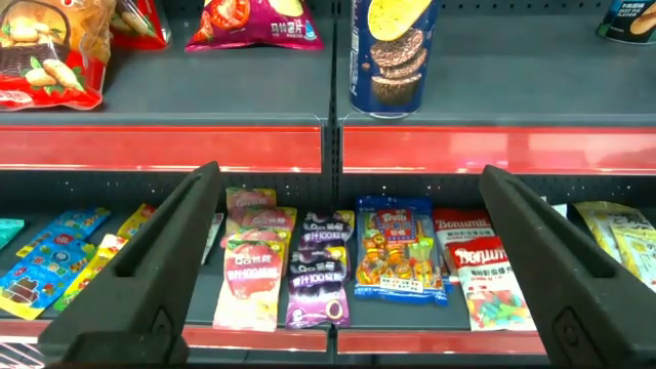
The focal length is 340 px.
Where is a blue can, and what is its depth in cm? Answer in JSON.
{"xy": [393, 24], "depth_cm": 24.3}
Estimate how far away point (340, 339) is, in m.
0.563
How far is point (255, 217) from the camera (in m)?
0.707
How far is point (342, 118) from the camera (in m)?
0.293
